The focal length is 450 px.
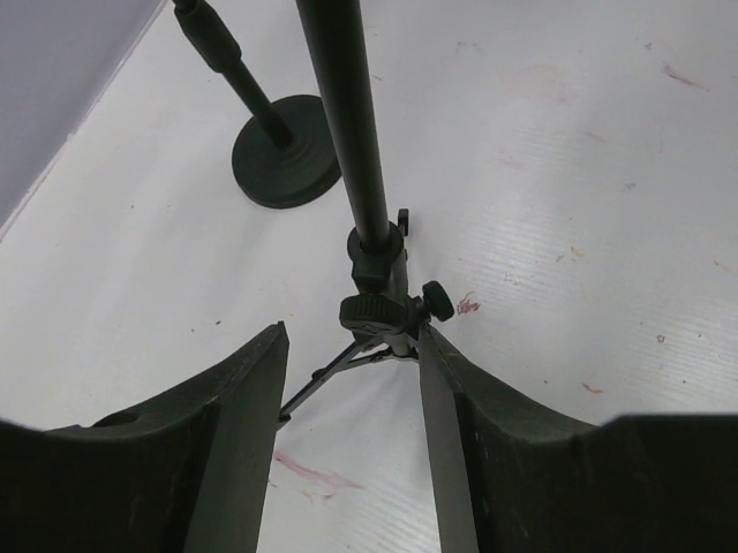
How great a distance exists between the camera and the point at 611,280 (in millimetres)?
290

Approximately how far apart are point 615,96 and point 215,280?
34.4 centimetres

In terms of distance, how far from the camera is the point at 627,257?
0.292 metres

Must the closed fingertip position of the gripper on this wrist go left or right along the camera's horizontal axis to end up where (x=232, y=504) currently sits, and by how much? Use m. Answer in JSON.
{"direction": "left", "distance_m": 0.022}

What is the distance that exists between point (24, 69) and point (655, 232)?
595 mm

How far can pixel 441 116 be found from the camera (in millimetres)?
371

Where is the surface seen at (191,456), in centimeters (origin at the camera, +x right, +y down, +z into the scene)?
(-2.9, 2.8, 7.1)

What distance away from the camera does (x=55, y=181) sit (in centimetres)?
47.6

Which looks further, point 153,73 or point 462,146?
point 153,73

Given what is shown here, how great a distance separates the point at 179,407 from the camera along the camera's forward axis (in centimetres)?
8.3

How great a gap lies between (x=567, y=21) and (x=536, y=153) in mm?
132

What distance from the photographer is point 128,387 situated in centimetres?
36.0

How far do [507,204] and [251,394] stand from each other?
270 millimetres

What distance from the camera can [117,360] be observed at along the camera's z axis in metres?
0.373

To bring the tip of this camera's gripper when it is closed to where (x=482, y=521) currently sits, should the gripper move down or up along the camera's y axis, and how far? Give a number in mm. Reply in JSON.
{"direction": "down", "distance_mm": 17}

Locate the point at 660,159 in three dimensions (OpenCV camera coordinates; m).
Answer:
(0.200, -0.085, 0.310)

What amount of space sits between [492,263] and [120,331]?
31.1 cm

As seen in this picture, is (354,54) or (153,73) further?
(153,73)

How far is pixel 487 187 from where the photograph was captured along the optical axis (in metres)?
0.337

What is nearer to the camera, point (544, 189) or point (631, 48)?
point (544, 189)

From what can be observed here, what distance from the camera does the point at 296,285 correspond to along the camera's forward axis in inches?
13.83

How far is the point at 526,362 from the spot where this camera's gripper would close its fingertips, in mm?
176

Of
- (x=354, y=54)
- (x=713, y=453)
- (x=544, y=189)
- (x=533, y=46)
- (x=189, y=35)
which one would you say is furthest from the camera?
(x=533, y=46)

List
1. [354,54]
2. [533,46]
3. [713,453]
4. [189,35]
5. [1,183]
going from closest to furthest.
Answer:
[713,453] → [354,54] → [189,35] → [533,46] → [1,183]

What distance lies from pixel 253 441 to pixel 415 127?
32.2 cm

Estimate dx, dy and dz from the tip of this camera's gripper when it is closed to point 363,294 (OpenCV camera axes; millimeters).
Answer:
(4, -15, 3)

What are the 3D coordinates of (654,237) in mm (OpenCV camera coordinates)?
(185, -29, 292)
